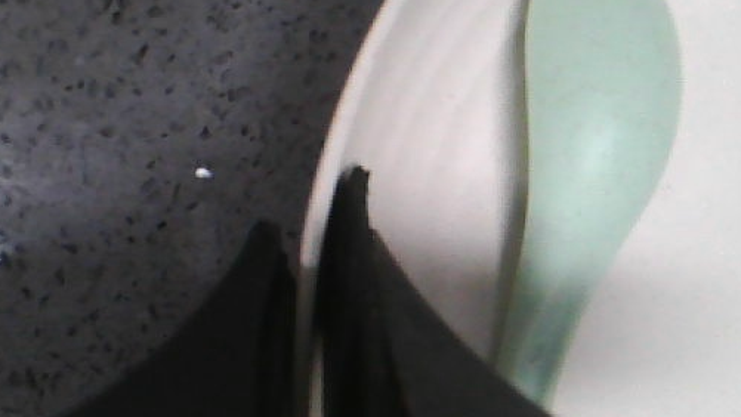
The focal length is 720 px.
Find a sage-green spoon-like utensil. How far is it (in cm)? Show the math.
Pixel: (602, 51)
Edge pixels: (528, 166), (659, 178)
Span in pixels = √((659 − 528)² + (178 − 166)²) = 132 px
Actual span ≈ 3.1 cm
Depth = focal length × actual span ÷ span in pixels = 720 × 3.1 ÷ 132 = 16.9 cm
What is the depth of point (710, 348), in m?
0.17
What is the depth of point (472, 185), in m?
0.15
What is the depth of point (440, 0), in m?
0.14
